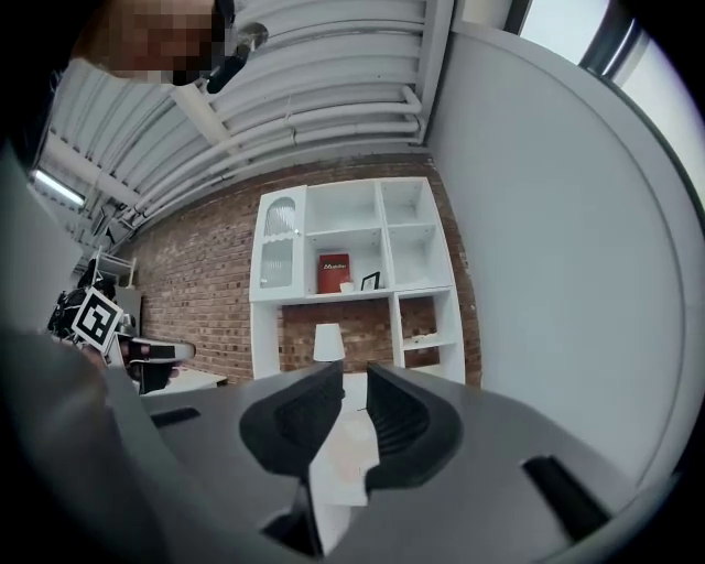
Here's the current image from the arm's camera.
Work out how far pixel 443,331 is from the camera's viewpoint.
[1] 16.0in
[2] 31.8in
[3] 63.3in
[2] 31.8in
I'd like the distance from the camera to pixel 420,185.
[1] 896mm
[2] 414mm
[1] 896mm
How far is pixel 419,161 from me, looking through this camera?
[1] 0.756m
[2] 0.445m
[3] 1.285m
[3] 1.285m
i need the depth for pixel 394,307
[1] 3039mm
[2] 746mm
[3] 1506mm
[2] 746mm
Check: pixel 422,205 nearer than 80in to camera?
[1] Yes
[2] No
[1] Yes
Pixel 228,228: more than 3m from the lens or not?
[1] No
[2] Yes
[1] No
